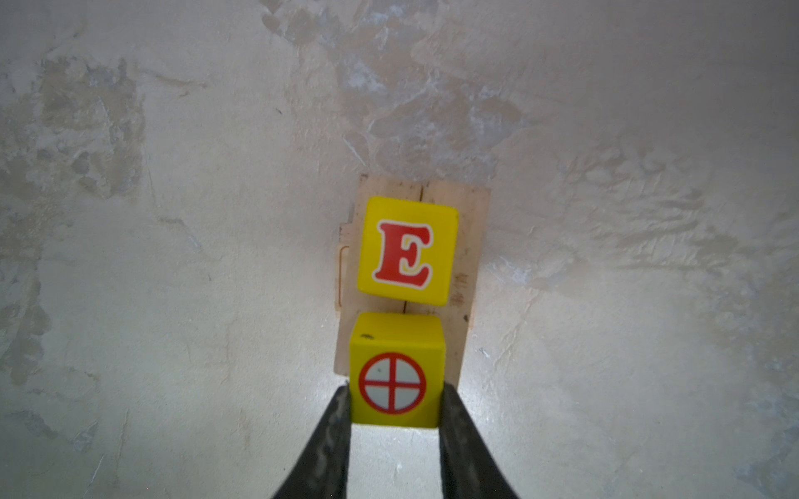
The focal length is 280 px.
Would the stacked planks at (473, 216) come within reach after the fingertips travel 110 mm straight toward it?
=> yes
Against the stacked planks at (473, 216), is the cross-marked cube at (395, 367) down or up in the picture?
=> down
